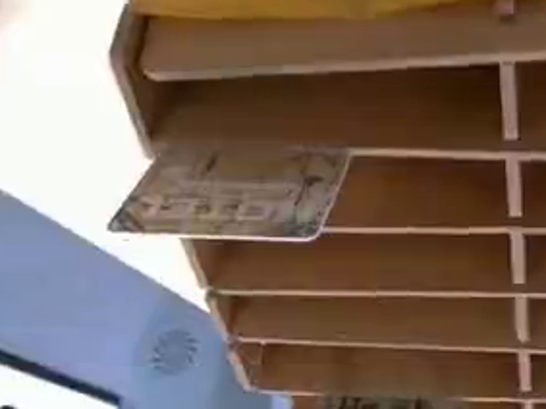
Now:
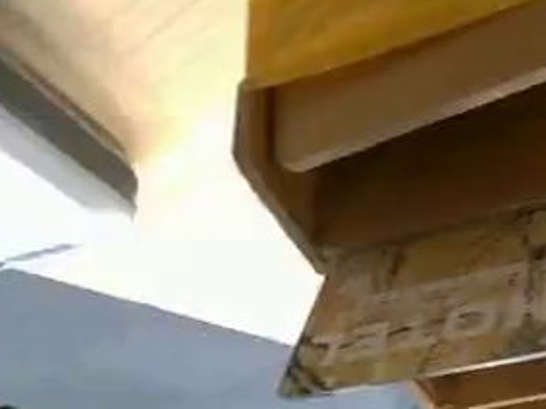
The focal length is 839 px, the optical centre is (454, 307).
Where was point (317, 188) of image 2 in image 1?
[161, 95]
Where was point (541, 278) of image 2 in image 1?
[307, 197]
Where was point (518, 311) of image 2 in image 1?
[286, 212]
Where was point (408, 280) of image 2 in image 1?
[215, 177]
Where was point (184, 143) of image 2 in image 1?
[33, 24]
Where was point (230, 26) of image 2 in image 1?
out of view
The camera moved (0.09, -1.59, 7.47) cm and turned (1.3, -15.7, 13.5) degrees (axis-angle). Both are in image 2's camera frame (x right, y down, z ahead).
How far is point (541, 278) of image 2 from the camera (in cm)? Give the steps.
Match in image 1: (307, 197)
Lens distortion: small
With the camera's turn undone = (307, 197) rotated by (-1.3, 15.7, -13.5) degrees = (518, 228)
Shift in y = 228 − 278 = -50 px
Pixels from centre = 228 − 307 = -79 px
Depth = (focal length × move down − pixels from centre × move ahead) ÷ shift = (839 × (-1.59) − (-79) × 7.47) ÷ (-50) = (-1334.01 − (-590.13)) ÷ (-50) = -743.88 ÷ (-50) = 14.9 cm
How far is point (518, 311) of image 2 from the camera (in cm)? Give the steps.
Match in image 1: (286, 212)
Lens distortion: small
With the camera's turn undone = (286, 212) rotated by (-1.3, 15.7, -13.5) degrees = (501, 247)
Shift in y = 247 − 311 = -64 px
Pixels from centre = 247 − 307 = -60 px
Depth = (focal length × move down − pixels from centre × move ahead) ÷ shift = (839 × (-1.59) − (-60) × 7.47) ÷ (-64) = (-1334.01 − (-448.2)) ÷ (-64) = -885.81 ÷ (-64) = 13.8 cm
